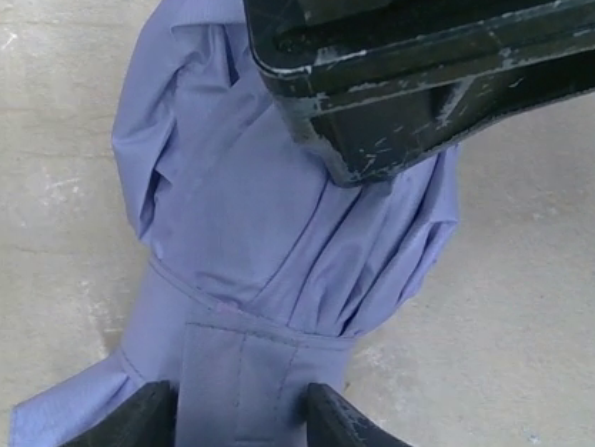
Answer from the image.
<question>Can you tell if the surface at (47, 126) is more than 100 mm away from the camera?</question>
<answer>Yes.</answer>
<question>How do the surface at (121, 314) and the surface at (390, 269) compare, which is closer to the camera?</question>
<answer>The surface at (390, 269).</answer>
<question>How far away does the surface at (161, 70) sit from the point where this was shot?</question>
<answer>151 mm.</answer>
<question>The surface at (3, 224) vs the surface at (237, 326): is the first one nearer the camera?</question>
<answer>No.</answer>
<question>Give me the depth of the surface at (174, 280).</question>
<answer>153 mm.</answer>
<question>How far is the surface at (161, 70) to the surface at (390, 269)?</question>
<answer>75 mm.</answer>
